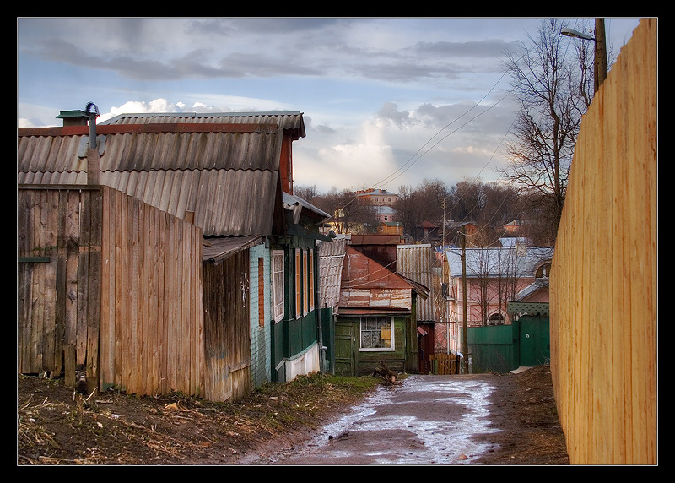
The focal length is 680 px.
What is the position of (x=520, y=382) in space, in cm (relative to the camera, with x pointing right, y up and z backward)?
(428, -331, -1602)

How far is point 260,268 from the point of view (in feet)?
42.7

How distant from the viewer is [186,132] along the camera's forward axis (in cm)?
1285

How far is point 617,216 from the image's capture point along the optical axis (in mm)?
3332

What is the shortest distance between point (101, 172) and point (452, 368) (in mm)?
18999

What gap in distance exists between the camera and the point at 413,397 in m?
14.9

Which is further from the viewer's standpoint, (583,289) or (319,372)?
(319,372)

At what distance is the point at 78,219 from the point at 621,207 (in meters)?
6.45

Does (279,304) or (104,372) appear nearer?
(104,372)

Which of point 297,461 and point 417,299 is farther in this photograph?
point 417,299

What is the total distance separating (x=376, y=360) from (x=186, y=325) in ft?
56.4

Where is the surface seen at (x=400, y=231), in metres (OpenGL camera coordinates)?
(3.71, 0.57, -40.41)

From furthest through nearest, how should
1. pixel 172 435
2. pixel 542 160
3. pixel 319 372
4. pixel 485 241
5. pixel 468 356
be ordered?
pixel 485 241 > pixel 468 356 > pixel 542 160 > pixel 319 372 > pixel 172 435

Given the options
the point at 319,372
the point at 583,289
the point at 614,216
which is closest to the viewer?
the point at 614,216

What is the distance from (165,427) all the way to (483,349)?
876 inches

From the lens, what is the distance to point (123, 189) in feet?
40.2

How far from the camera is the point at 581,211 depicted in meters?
5.29

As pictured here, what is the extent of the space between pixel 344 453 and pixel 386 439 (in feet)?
3.96

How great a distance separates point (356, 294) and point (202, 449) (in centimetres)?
1900

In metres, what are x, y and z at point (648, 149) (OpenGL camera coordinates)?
(1.22, 0.36, -2.69)

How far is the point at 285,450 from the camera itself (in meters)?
8.41

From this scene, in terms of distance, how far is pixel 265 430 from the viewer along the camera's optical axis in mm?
9125

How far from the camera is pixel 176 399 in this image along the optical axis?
845 cm
